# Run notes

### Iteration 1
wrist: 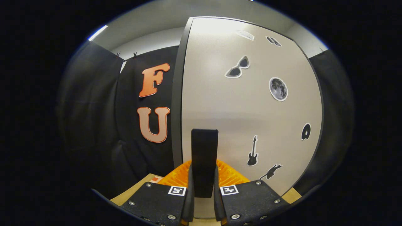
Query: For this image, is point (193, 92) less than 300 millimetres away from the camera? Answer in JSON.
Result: {"value": true}
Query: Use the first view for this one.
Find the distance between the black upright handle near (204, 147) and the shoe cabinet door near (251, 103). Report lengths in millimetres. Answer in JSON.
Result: {"value_mm": 93}
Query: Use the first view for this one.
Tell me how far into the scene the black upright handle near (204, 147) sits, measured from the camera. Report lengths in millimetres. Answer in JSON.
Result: {"value_mm": 112}

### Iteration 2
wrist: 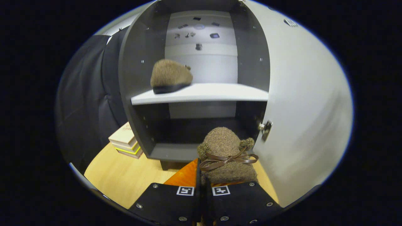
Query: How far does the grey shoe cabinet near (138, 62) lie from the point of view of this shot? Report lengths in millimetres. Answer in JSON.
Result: {"value_mm": 200}
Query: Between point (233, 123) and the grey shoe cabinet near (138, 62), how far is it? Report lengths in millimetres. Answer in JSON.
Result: {"value_mm": 434}
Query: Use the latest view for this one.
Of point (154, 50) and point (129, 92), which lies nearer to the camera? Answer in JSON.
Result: {"value": "point (129, 92)"}
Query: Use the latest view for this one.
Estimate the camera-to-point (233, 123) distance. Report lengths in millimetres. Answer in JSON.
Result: {"value_mm": 432}
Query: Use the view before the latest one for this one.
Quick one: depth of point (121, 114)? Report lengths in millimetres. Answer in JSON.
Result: {"value_mm": 636}
